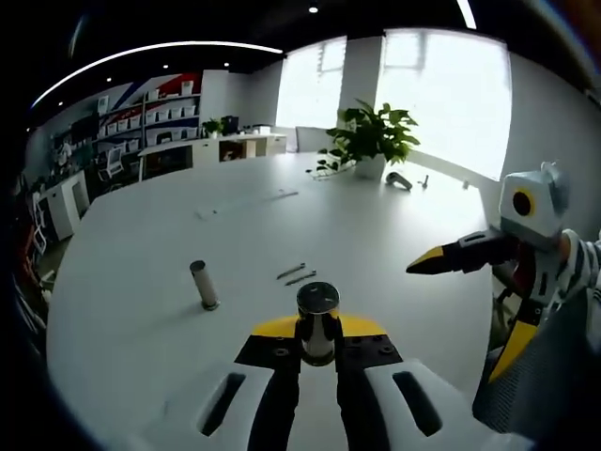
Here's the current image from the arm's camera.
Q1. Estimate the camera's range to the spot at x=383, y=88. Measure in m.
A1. 2.079 m

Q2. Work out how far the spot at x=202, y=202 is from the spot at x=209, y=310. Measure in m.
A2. 0.366 m

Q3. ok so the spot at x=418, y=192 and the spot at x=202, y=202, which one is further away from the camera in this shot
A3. The spot at x=418, y=192

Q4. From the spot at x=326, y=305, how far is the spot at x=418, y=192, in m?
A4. 0.863 m

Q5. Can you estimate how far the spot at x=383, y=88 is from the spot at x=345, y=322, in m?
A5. 2.933 m

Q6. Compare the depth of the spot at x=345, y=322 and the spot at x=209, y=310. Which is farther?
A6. The spot at x=209, y=310

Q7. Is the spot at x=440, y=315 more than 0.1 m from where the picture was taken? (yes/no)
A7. Yes

